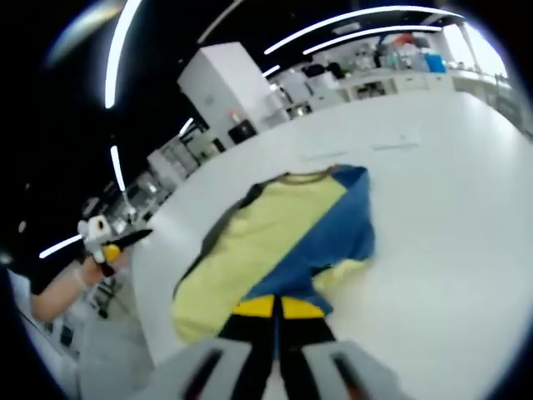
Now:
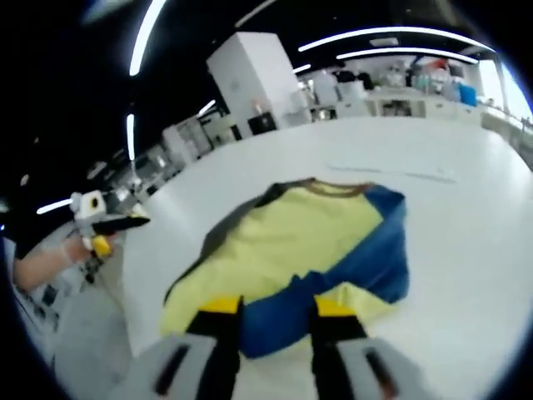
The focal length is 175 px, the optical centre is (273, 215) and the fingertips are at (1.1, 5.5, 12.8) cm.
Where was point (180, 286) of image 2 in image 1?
[184, 282]
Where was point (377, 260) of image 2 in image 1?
[342, 227]
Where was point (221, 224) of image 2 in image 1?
[213, 229]
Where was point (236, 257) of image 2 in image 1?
[229, 250]
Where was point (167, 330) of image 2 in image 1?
[178, 319]
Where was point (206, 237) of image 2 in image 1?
[202, 242]
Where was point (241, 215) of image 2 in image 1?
[229, 217]
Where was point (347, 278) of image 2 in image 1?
[317, 248]
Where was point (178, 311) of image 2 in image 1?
[185, 303]
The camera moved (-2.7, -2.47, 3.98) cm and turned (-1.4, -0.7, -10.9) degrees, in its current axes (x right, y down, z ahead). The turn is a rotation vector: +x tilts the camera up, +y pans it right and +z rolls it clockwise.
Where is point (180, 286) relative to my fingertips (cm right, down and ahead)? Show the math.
In image 1: (184, 282)
Lens distortion: too large to triangulate
Estimated depth ~ 20.4 cm
Right of the camera ~ -13.0 cm
Down from the camera ~ 9.8 cm
Offset = (right, down, depth) - fingertips = (-13.0, 9.8, 20.4) - (1.1, 5.5, 12.8) = (-14.1, 4.3, 7.6) cm
Would closing now pinch that exact spot? no
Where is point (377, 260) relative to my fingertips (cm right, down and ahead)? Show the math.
In image 1: (342, 227)
Lens distortion: too large to triangulate
Estimated depth ~ 15.0 cm
Right of the camera ~ 10.4 cm
Down from the camera ~ 4.5 cm
Offset = (right, down, depth) - fingertips = (10.4, 4.5, 15.0) - (1.1, 5.5, 12.8) = (9.3, -1.0, 2.2) cm
Would closing now pinch that exact spot? no
